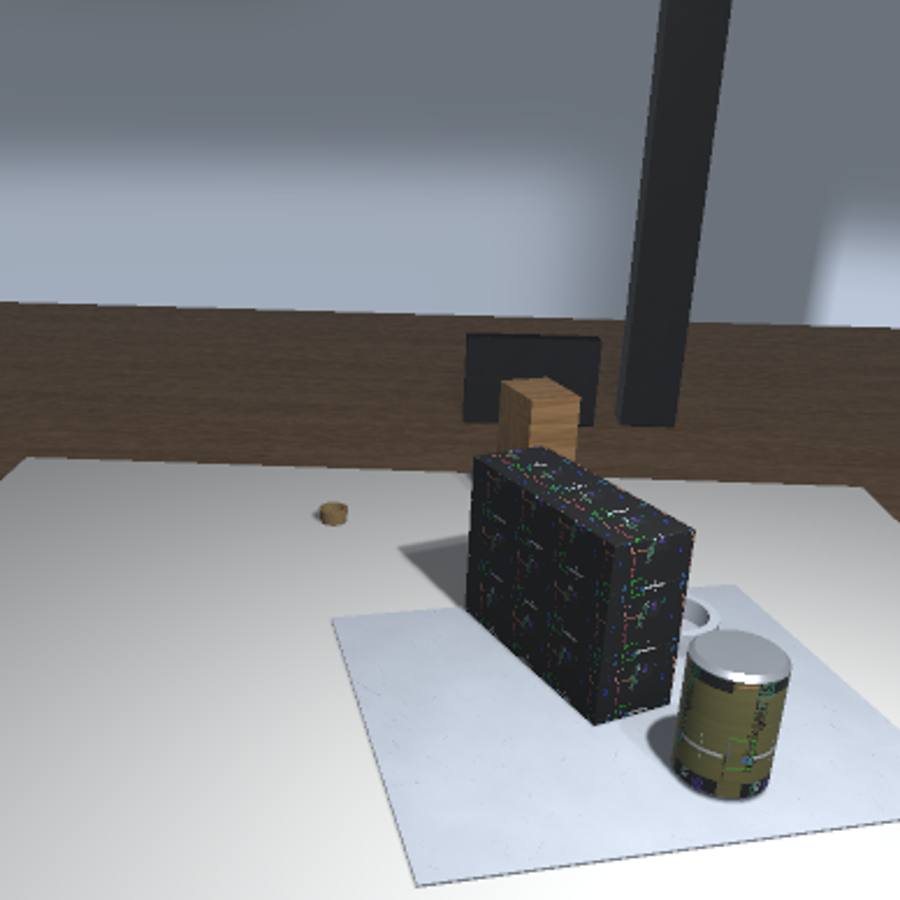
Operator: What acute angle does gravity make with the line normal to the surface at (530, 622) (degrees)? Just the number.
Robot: 90
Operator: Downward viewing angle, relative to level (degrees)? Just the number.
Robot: 20
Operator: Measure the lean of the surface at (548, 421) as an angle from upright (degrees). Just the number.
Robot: 0
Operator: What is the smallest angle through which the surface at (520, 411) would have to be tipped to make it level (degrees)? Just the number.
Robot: 90
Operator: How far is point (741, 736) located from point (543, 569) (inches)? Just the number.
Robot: 9
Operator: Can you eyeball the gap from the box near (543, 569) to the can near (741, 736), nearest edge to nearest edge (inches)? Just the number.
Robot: 2
